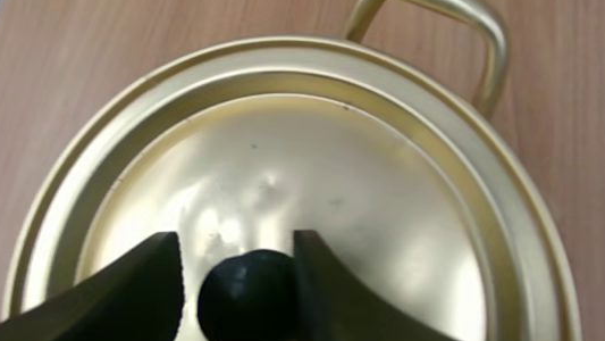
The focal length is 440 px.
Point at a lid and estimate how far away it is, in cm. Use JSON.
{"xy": [250, 141], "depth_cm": 14.4}
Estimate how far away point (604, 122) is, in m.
0.189
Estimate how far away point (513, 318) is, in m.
0.116
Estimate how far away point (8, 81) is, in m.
0.261
